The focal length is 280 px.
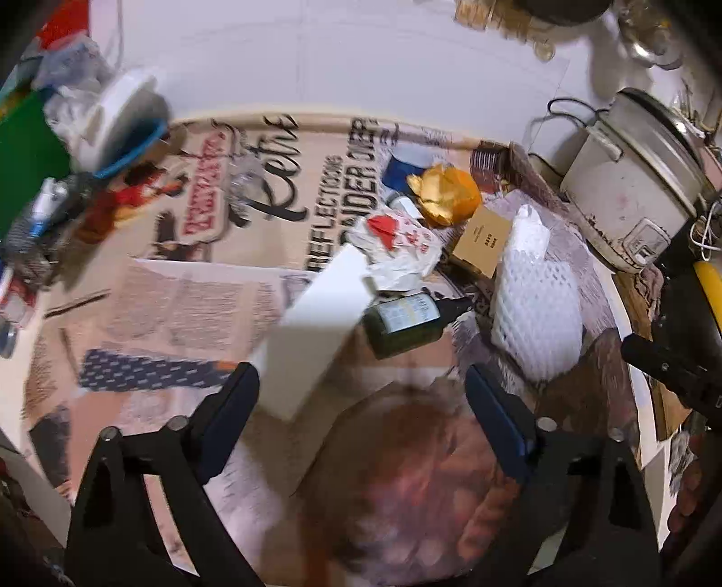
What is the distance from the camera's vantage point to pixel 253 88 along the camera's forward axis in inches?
12.84

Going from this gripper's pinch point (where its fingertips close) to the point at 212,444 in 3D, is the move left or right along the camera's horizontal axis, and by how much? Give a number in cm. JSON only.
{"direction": "left", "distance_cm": 4.5}

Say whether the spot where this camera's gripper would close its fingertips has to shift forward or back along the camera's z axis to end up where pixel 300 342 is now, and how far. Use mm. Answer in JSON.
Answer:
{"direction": "forward", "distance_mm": 63}

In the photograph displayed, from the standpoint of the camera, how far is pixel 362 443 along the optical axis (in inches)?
6.89

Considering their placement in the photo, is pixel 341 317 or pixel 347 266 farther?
pixel 347 266

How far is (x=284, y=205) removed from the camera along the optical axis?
0.292m

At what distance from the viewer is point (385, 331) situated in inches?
7.30

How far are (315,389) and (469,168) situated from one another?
0.407 m

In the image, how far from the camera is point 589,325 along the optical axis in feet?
0.856

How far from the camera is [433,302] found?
20.2 cm

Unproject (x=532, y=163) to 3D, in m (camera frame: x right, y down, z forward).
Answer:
(0.330, -0.246, 0.421)

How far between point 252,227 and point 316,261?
0.082m

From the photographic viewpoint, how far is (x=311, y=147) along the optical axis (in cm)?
37.1

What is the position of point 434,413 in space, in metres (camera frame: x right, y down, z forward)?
(0.056, 0.094, 0.192)

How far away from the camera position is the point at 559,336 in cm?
18.2

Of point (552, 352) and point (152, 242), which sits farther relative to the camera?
point (152, 242)

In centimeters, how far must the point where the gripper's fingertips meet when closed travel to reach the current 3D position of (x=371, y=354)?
8.5

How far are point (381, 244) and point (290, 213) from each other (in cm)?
13.0

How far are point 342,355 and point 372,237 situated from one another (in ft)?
0.315

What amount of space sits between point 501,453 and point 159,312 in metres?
0.267

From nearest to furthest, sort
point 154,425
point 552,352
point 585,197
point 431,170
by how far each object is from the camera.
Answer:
point 154,425 → point 552,352 → point 431,170 → point 585,197

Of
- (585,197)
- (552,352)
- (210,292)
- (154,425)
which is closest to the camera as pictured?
(154,425)

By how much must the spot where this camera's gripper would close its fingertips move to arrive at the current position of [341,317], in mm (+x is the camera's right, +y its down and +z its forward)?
(-15, -15, 79)

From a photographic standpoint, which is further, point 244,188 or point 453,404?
point 244,188

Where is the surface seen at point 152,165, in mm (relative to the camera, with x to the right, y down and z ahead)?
(-337, -201, 317)

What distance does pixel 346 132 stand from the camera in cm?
39.5

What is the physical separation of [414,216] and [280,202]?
150 mm
